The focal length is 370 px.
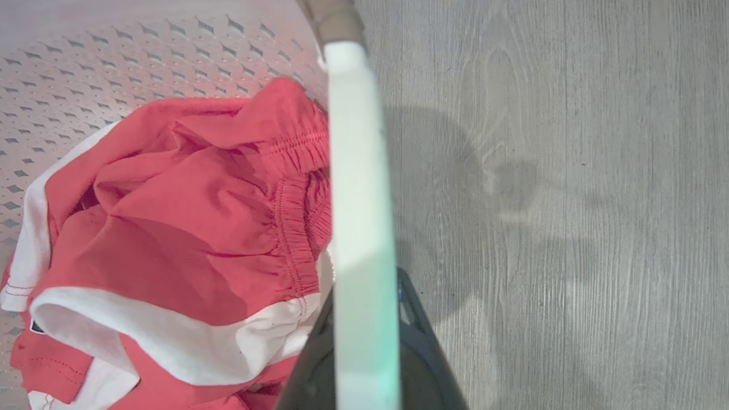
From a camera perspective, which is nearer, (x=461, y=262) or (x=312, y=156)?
(x=312, y=156)

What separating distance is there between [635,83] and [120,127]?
47.0 cm

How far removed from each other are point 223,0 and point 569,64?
393mm

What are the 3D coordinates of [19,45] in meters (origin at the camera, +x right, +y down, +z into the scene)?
(-0.158, -0.073, 0.164)

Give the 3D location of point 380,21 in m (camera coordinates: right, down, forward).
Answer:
(0.020, -0.228, 0.459)

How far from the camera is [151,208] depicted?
16.0 centimetres

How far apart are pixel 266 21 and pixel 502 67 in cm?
35.0

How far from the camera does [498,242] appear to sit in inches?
15.98

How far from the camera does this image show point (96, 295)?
12.7 centimetres

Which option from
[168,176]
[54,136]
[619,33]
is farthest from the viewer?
[619,33]

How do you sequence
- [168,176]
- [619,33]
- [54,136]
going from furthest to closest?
1. [619,33]
2. [54,136]
3. [168,176]

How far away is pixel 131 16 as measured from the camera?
15.3cm

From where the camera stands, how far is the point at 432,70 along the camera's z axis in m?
0.44

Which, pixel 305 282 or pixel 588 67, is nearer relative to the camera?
pixel 305 282

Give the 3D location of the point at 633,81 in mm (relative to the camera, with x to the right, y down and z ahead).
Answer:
(289, -133, 388)

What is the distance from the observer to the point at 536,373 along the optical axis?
379 mm

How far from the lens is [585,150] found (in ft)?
1.29

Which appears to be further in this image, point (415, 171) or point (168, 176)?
point (415, 171)

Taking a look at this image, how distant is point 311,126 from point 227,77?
0.160 ft

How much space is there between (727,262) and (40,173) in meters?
0.58

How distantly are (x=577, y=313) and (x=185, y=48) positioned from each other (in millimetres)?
418

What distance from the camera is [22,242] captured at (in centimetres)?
19.5

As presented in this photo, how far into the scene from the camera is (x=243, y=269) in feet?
0.55
